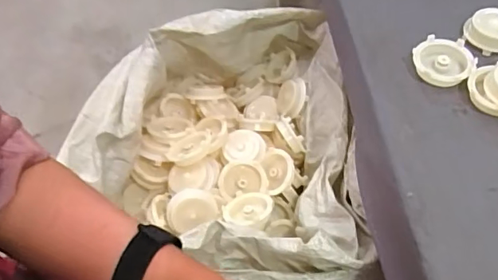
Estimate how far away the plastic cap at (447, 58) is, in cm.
48.7
